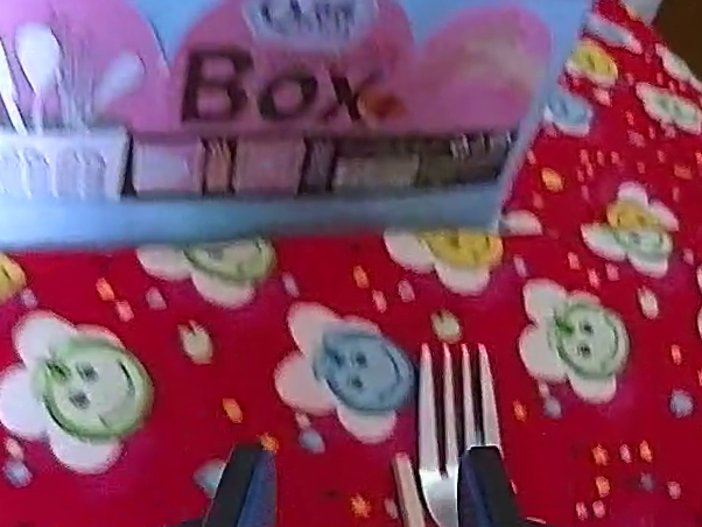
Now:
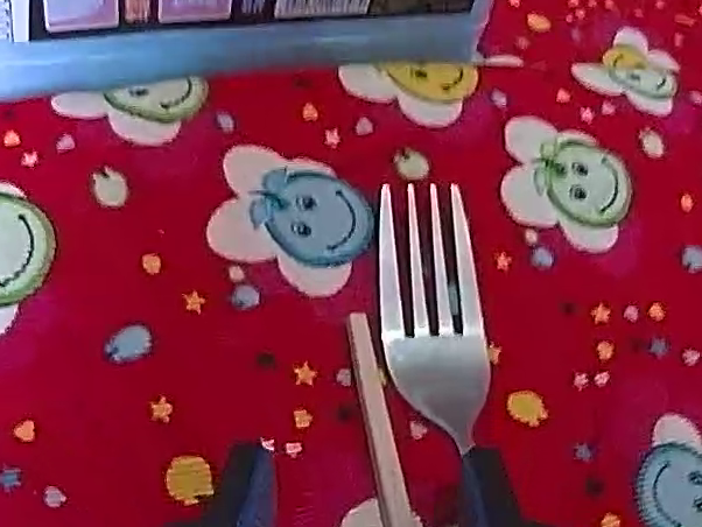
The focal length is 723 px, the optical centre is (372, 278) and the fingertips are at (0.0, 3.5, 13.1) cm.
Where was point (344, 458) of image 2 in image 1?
out of view
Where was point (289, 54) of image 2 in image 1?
[343, 219]
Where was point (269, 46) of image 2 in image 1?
[327, 212]
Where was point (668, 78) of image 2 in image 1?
[665, 237]
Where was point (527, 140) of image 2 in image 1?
[542, 302]
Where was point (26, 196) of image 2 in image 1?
[123, 345]
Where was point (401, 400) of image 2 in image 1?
out of view
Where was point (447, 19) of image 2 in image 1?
[477, 190]
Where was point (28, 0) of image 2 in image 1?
[121, 165]
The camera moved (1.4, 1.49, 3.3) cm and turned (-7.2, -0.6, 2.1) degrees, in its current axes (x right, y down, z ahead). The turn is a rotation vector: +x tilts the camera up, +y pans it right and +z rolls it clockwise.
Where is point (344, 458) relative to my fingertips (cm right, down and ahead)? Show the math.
In image 1: out of view, so can't triangulate
Depth by eye ~ 13.5 cm
Right of the camera = (x - centre x) * depth / focal length = (344 - 372) * 13.5 / 723 = -0.5 cm
Down from the camera = (y - centre y) * depth / focal length = (458 - 278) * 13.5 / 723 = 3.4 cm
From the fingertips = (right, down, depth) - fingertips = (-0.5, 3.4, 13.5) - (0.0, 3.5, 13.1) = (-0.5, -0.1, 0.4) cm
Would the fingertips close on that exact spot? yes
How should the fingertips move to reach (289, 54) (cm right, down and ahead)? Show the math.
In image 1: (343, 219)
Lens distortion: too large to triangulate
Depth by eye ~ 18.5 cm
Right of the camera ~ -2.2 cm
Down from the camera ~ -6.0 cm
From the fingertips = (right, down, depth) - fingertips = (-2.2, -6.0, 18.5) - (0.0, 3.5, 13.1) = (-2.2, -9.5, 5.4) cm
Would the fingertips close on that exact spot? no
